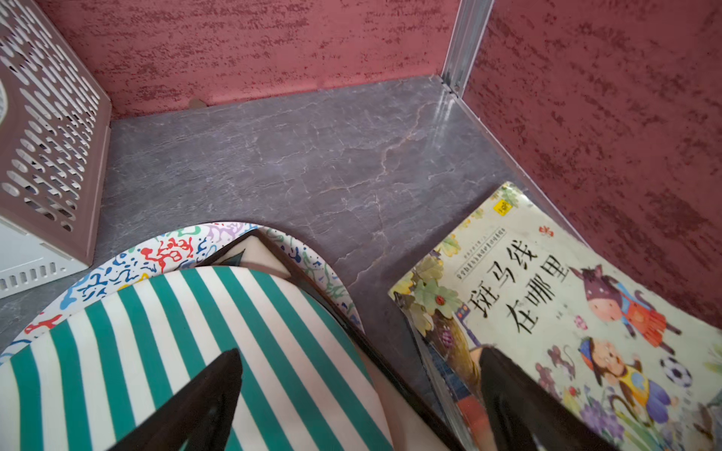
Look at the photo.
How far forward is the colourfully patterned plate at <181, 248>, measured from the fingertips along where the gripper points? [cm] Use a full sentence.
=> Along where the gripper points, the separation between its tips and the colourfully patterned plate at <181, 248> is 12.6 centimeters.
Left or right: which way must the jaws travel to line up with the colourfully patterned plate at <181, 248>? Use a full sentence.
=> Relative to my fingers, the colourfully patterned plate at <181, 248> is on my left.
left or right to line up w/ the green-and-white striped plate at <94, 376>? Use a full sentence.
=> Relative to my fingers, the green-and-white striped plate at <94, 376> is on my left.
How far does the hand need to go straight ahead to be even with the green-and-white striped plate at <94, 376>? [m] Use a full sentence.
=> In the pointing direction, the distance still to close between the jaws and the green-and-white striped plate at <94, 376> is 0.034 meters.
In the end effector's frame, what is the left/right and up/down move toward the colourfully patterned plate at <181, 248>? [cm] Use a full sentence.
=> The in-plane displacement from the gripper axis to the colourfully patterned plate at <181, 248> amounts to 15.6 centimeters left and 3.2 centimeters down.
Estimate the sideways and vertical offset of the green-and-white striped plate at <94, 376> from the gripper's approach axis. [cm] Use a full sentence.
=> The alignment correction needed for the green-and-white striped plate at <94, 376> in gripper coordinates is 16.1 centimeters left and 6.0 centimeters down.
